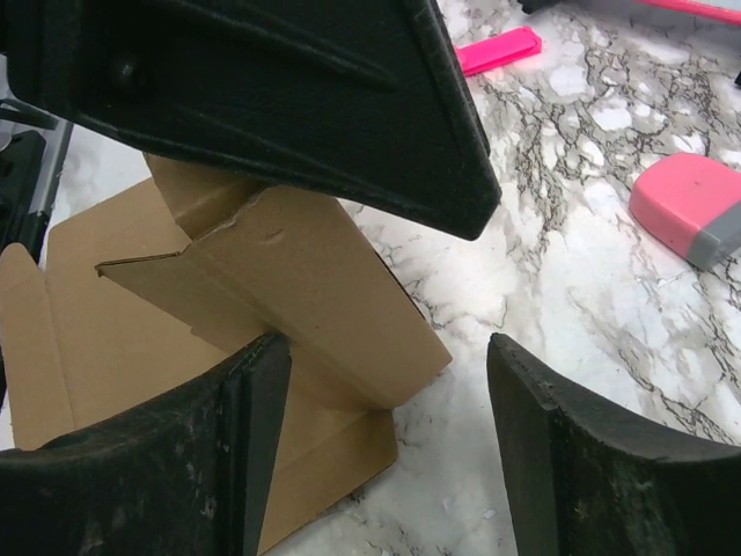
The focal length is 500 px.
1. If the right half of the photo were blacked out, could you still see the part of the cardboard at pixel <246, 260>?
1: no
2: yes
2: yes
2. Relative to the cardboard at pixel <246, 260>, is the camera's pointing error a rightward one?
1: no
2: yes
2: yes
3. To tow the pink eraser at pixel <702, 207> closer to the centre of the photo, which side of it should the rope be tied to, left or right?
1: left
2: right
1: left
4. If the pink eraser gets towed away from the middle of the image, which side goes first, left or right?
1: left
2: right
2: right
